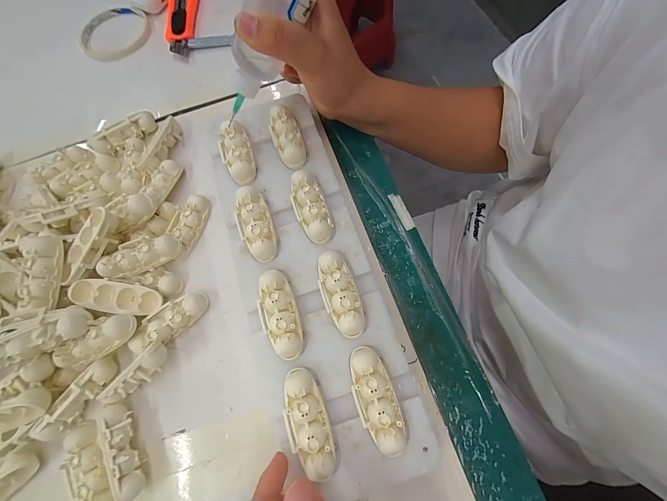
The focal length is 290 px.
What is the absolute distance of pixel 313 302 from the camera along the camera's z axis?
0.701 ft

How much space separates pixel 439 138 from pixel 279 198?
0.173 metres

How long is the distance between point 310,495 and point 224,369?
111 millimetres

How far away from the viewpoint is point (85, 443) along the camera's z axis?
8.02 inches

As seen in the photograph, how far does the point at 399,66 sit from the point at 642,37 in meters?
1.592

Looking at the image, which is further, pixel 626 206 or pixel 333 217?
pixel 333 217

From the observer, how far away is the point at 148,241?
22.9cm

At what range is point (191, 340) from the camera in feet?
0.754

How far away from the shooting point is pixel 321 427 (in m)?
0.178

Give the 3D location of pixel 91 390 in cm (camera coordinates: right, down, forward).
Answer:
(-17.5, 10.2, 20.7)

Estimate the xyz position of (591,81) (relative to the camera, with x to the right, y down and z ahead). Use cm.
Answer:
(17.1, -11.2, 18.8)

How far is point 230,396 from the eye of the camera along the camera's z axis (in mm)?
215

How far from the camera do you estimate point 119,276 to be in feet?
0.752

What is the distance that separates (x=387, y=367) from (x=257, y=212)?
151 millimetres

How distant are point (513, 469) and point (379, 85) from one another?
30.0 centimetres

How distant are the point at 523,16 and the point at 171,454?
6.190 ft

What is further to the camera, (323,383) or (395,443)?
(323,383)

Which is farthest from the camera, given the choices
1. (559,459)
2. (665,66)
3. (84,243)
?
(559,459)

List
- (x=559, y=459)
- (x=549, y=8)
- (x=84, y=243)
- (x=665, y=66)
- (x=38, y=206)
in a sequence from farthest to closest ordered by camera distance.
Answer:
(x=549, y=8)
(x=559, y=459)
(x=38, y=206)
(x=84, y=243)
(x=665, y=66)

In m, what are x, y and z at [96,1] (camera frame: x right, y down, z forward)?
(-0.312, -0.328, 0.376)

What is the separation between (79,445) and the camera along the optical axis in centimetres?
20.1

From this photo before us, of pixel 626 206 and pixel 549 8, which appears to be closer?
pixel 626 206

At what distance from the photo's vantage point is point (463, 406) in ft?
0.667
